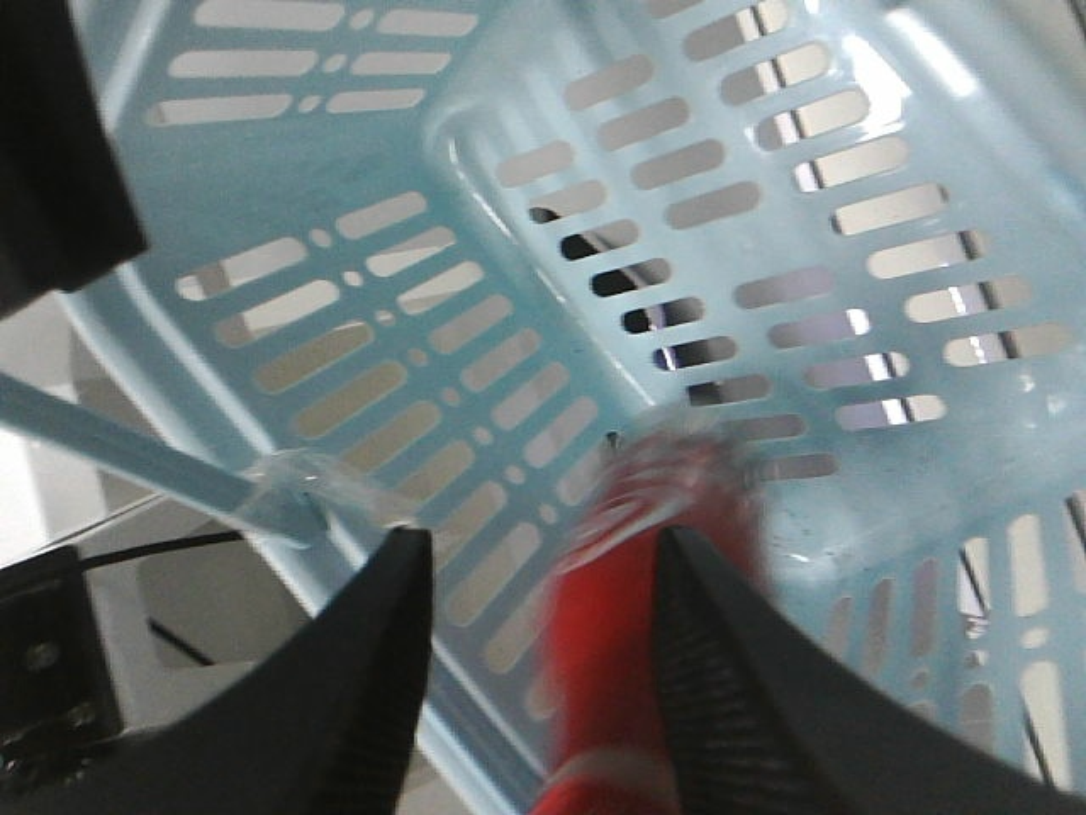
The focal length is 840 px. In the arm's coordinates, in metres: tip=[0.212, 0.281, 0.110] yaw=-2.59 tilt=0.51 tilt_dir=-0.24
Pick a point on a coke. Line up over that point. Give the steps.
Coke: pixel (620, 646)
Spot straight below the gripper: (672, 504)
Error right in the picture ~ 0.000 m
Error up in the picture ~ -0.020 m
Picture right, in the arm's axes = (cos(yaw), sin(yaw)) = (cos(-2.59), sin(-2.59)) = (-0.852, -0.524)
Picture up, in the arm's axes = (-sin(yaw), cos(yaw)) = (0.524, -0.852)
Move = error right * picture right + error up * picture up = 0.000 * (-0.852, -0.524) + (-0.020) * (0.524, -0.852) = (-0.010, 0.017) m
Target = tip + move = (0.212, 0.281) + (-0.010, 0.017) = (0.202, 0.298) m
Distance to move = sqrt((-0.010)**2 + 0.017**2) = 0.01972 m
Lined up to begin with (within 0.02 m)? 0.01972 < 0.02, so yes
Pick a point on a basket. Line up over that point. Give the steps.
Basket: pixel (341, 204)
Spot straight below the gripper: (672, 504)
Error right in the picture ~ -0.142 m
Error up in the picture ~ 0.092 m
Picture right, in the arm's axes = (cos(yaw), sin(yaw)) = (cos(-2.59), sin(-2.59)) = (-0.852, -0.524)
Picture up, in the arm's axes = (-sin(yaw), cos(yaw)) = (0.524, -0.852)
Move = error right * picture right + error up * picture up = -0.142 * (-0.852, -0.524) + 0.092 * (0.524, -0.852) = (0.169, -0.004) m
Target = tip + move = (0.212, 0.281) + (0.169, -0.004) = (0.381, 0.277) m
Distance to move = sqrt(0.169**2 + (-0.004)**2) = 0.169 m
Lined up to begin with (within 0.02 m)? 0.169 >= 0.02, so no
